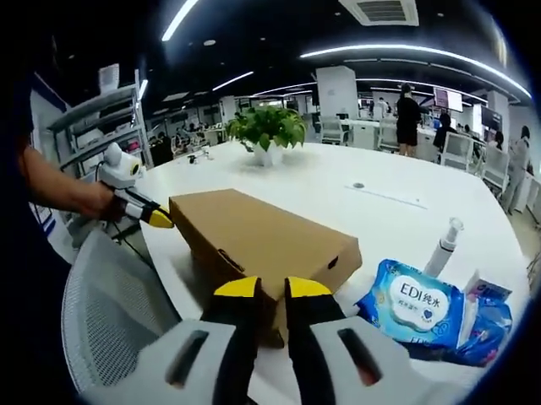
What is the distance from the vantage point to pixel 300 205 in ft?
1.608

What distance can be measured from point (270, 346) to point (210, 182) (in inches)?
27.46

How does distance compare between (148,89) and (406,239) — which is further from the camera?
(148,89)

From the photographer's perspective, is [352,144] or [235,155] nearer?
[235,155]

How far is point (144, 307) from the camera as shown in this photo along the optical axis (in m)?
0.205

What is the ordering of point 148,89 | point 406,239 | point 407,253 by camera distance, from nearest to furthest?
point 407,253 < point 406,239 < point 148,89

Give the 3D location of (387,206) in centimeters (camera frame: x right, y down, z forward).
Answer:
(32.2, 1.9, 41.9)

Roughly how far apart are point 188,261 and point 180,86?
20.380 feet

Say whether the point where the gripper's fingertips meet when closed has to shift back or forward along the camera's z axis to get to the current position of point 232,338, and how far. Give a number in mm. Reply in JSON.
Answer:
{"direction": "back", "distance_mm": 77}

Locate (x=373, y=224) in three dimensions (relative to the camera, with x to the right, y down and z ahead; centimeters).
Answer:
(23.9, 5.7, 36.8)

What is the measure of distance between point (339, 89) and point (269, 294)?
6070mm

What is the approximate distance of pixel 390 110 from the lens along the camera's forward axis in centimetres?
399.7

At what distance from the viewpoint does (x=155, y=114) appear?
5228 mm

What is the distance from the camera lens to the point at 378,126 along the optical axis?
8.261ft

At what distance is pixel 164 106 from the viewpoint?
206.17 inches

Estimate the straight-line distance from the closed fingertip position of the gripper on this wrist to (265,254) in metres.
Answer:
0.043

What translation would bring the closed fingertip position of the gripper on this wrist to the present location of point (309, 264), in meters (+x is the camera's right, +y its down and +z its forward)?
(0.025, 0.005, 0.028)

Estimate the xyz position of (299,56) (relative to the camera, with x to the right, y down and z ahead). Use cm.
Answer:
(79.5, -400.5, 376.2)

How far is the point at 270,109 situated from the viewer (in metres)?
0.720

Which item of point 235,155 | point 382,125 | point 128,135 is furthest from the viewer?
point 382,125

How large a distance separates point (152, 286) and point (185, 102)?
7.260 metres

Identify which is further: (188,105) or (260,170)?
(188,105)

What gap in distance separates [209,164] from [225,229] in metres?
0.962

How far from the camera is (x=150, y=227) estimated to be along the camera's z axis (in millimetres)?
475

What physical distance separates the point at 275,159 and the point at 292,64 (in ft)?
17.404

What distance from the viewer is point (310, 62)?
13.440 ft

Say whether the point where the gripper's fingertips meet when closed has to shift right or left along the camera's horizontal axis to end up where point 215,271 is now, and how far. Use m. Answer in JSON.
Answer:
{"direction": "left", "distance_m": 0.073}
